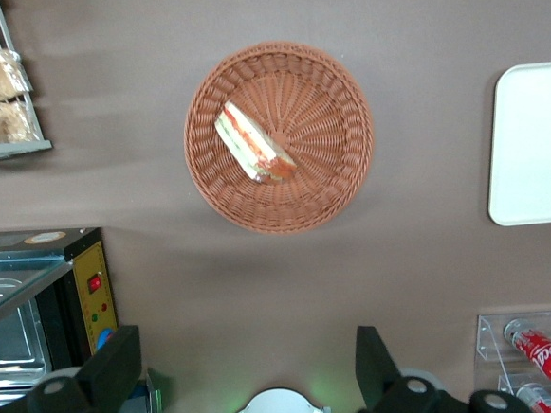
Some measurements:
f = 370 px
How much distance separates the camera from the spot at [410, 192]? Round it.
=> 64 centimeters
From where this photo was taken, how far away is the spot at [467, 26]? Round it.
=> 58 centimeters
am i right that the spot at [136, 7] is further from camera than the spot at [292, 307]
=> no
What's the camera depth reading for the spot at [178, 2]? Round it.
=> 58 centimeters
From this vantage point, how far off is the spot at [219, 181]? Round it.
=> 62 centimeters
